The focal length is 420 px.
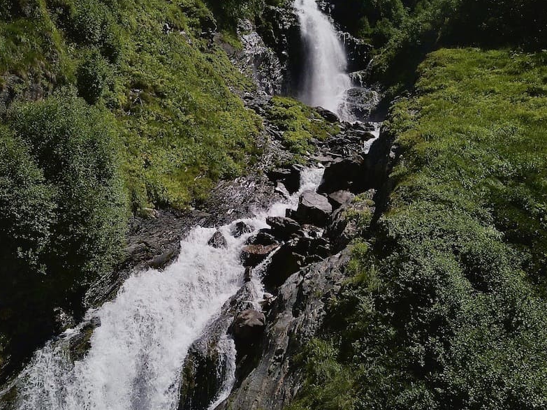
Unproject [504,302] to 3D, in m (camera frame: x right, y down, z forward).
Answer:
(4.71, 1.98, 9.10)

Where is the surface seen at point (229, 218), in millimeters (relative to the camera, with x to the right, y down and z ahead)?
(-2024, 609, 18979)

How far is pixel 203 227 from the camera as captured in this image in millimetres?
17830

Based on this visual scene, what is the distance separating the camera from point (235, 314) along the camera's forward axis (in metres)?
13.9

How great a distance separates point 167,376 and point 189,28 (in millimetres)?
27583

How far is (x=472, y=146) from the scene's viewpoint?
14.9 meters

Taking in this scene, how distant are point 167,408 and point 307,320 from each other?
501 centimetres

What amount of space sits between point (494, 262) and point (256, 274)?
26.5 ft

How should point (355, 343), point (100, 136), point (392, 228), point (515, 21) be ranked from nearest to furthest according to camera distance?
point (355, 343), point (392, 228), point (100, 136), point (515, 21)

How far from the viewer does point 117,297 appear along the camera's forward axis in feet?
45.3

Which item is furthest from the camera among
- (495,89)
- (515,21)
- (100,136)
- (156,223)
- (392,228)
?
(515,21)

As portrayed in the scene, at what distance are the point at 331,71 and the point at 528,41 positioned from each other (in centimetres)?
2014

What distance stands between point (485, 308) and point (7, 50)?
16643 mm

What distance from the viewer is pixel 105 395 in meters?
11.9

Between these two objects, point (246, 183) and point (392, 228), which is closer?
point (392, 228)

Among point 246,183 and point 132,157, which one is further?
point 246,183

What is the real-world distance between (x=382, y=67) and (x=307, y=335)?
118 ft

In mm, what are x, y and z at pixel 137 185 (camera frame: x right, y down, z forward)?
(-5790, -845, 17591)

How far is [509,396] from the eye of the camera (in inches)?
285

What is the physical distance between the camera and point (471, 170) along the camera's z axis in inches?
533

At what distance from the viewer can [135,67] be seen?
23.0 meters

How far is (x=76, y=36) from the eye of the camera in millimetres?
18779

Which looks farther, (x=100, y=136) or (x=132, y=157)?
(x=132, y=157)
